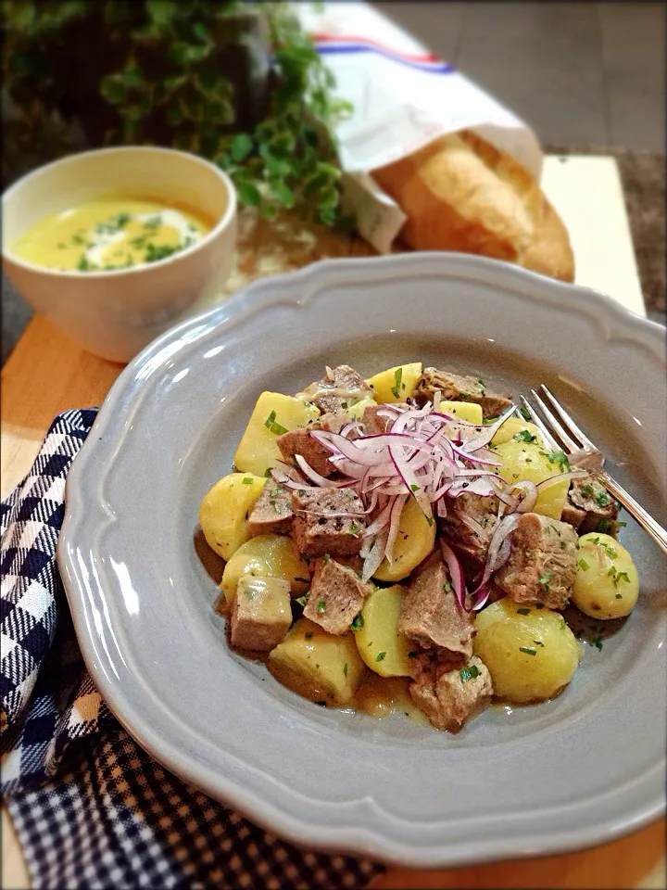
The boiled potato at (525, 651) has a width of 42 mm.
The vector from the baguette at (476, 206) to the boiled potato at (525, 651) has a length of 252 mm.
